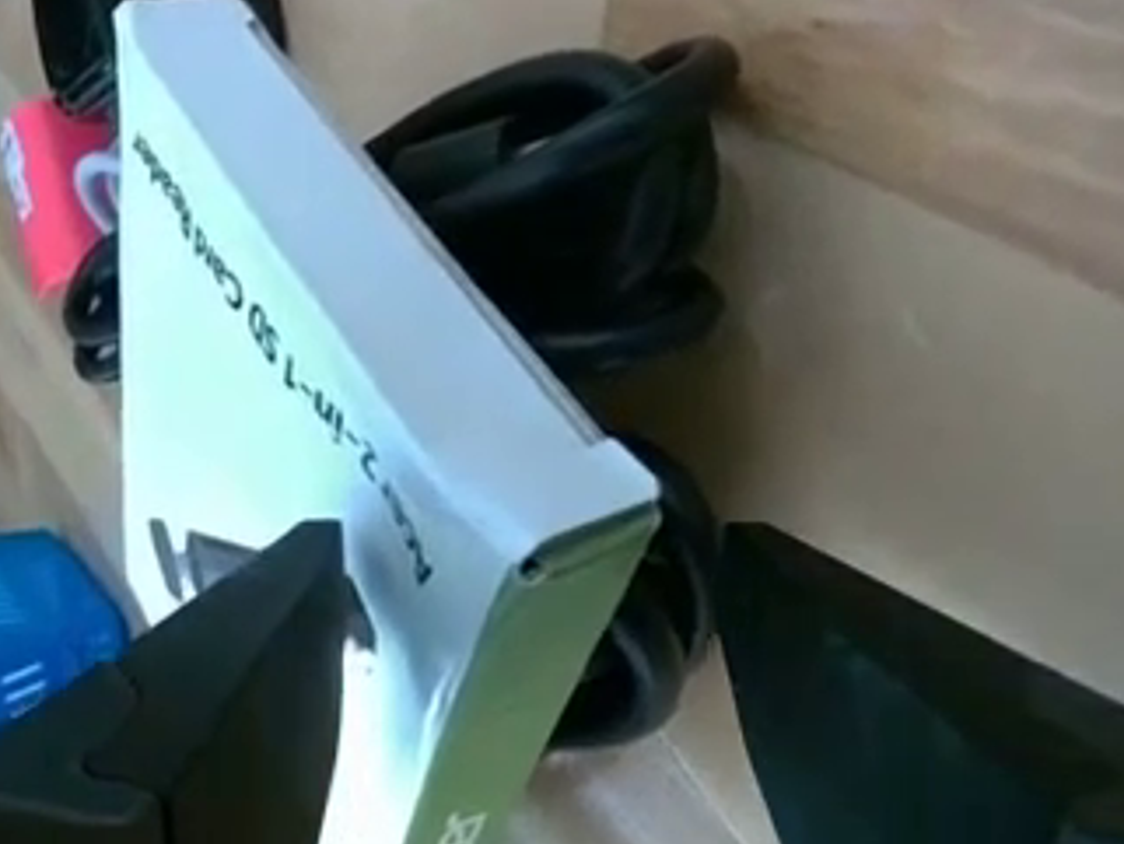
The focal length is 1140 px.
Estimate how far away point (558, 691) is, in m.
0.101
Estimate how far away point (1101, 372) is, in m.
0.091
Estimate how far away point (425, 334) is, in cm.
9.5
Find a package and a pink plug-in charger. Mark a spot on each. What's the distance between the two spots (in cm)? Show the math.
Package: pixel (341, 400), depth ≈ 9.6 cm
Pink plug-in charger: pixel (61, 162), depth ≈ 23.3 cm
Offset across the image ≈ 8.3 cm
Depth offset = 23.3 - 9.6 = 13.7 cm
Distance = √(offset across the image² + depth offset²) = √(8.3² + 13.7²) = 16.0 cm
